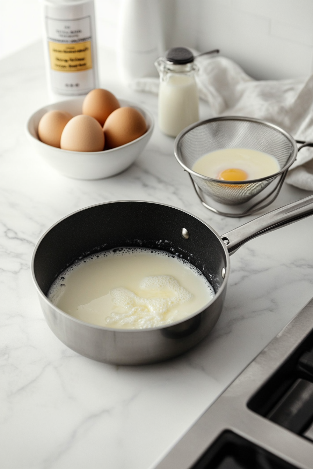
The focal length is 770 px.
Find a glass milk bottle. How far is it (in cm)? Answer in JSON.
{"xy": [177, 91], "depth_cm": 92.0}
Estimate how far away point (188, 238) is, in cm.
75.8
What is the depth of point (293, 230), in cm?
81.4
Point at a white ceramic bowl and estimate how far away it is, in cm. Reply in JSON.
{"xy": [87, 158], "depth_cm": 84.5}
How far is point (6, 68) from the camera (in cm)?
111.6
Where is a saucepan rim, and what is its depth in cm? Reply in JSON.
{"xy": [143, 328], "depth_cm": 64.4}
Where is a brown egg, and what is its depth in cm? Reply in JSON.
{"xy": [82, 135], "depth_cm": 83.8}
